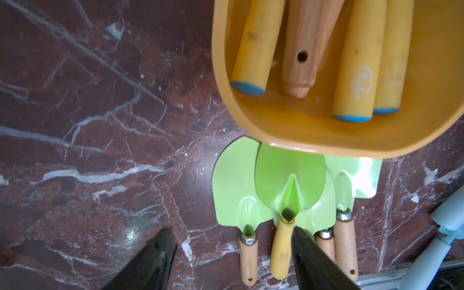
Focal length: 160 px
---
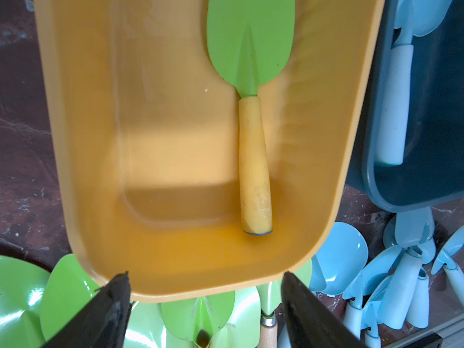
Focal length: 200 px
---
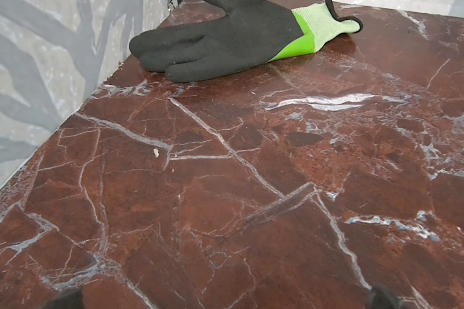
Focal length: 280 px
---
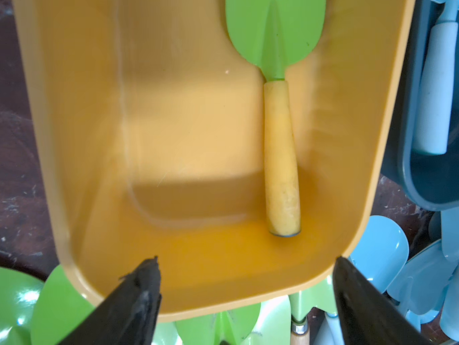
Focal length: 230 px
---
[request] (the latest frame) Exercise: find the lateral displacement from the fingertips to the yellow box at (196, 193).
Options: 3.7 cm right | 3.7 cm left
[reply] 3.7 cm left
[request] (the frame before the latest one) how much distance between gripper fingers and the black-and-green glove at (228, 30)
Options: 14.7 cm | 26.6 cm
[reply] 26.6 cm
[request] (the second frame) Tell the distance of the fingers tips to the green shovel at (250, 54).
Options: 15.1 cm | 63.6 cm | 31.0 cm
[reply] 15.1 cm
